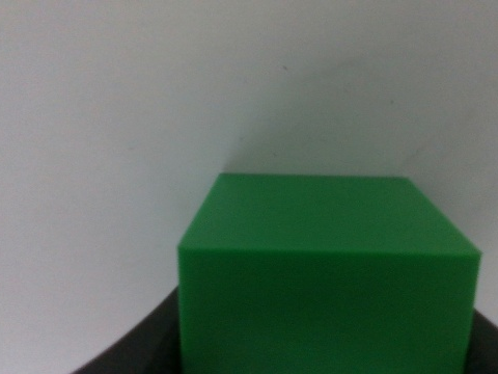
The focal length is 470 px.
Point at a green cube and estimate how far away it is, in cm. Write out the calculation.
Position in the image: (329, 265)
Edges: (180, 273), (476, 273)
Size in the image = 476 - 180 = 296 px
Real size ≈ 5.2 cm
Distance from the camera = focal length × real size / size in the image = 470 × 5.2 / 296 = 8.3 cm
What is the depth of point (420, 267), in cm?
8.2
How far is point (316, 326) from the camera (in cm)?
8.3
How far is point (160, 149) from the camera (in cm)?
12.5
